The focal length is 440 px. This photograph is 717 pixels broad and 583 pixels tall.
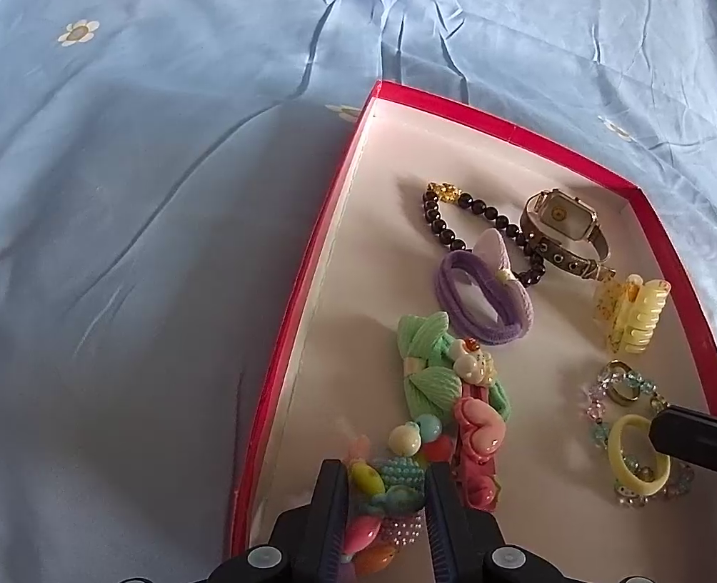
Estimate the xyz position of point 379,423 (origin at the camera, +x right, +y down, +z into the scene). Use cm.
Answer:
(0.7, 4.3, 14.1)

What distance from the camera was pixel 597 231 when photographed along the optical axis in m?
0.237

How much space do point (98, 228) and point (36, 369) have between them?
0.070m

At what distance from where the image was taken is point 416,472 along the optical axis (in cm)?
11.8

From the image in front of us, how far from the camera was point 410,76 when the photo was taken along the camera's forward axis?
0.366 meters

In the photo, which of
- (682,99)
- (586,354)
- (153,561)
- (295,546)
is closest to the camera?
(295,546)

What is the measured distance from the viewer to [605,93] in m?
0.432

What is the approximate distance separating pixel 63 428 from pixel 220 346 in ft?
0.209

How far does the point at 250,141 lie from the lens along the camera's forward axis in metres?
0.224

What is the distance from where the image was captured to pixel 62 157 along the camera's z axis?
0.725 feet

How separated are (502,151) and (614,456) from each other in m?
0.216

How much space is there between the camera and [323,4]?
0.381 m

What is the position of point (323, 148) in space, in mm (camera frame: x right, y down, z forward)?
(-20, -79, 235)

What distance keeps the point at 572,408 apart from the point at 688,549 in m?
0.088

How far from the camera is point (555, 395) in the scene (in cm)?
16.6

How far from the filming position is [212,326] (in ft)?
0.491

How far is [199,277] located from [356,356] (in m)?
0.067

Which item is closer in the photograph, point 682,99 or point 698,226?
point 698,226

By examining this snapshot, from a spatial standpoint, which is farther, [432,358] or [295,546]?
[432,358]

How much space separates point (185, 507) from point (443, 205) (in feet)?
0.626

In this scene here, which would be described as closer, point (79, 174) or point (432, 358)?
point (432, 358)

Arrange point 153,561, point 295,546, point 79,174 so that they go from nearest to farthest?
point 295,546 → point 153,561 → point 79,174

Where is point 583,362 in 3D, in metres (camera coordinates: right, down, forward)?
(0.103, 0.030, 0.182)
